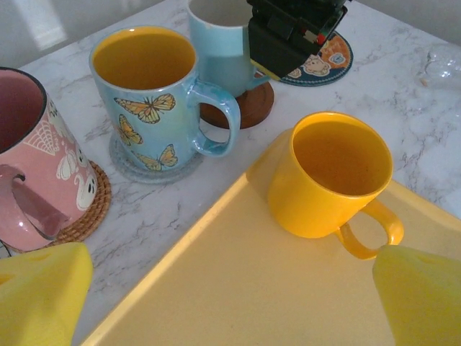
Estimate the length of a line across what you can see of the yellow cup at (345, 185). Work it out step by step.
Actual span ≈ 11.0 cm
Edge pixels: (292, 233), (387, 148)
Span in the image = √((387 - 292)² + (233 - 148)²) = 127 px
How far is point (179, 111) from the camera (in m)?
0.233
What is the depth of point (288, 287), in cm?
25.1
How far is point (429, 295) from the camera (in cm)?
7.0
